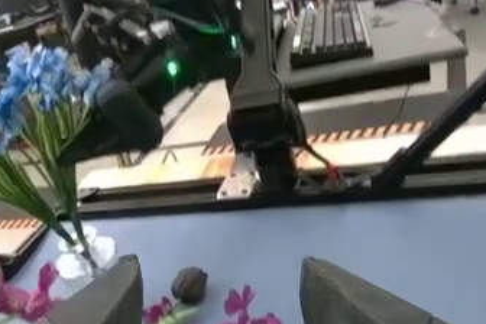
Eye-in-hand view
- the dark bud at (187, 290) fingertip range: 0.41 m
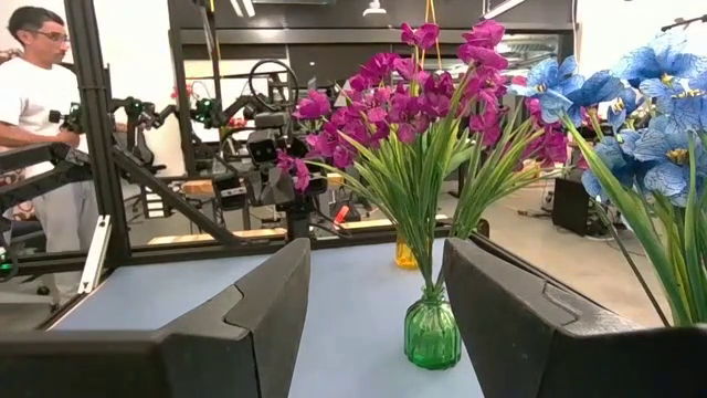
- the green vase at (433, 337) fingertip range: 0.31 m
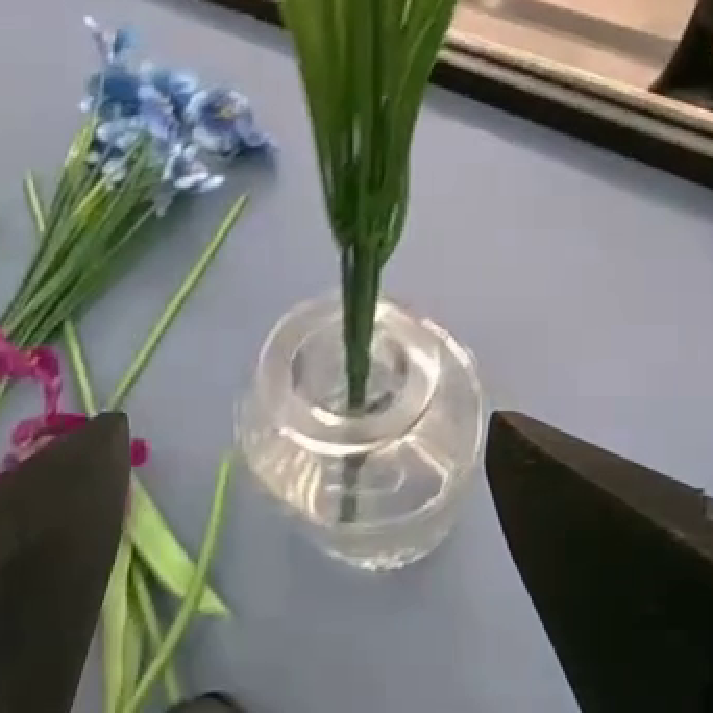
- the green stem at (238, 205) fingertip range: 0.24 m
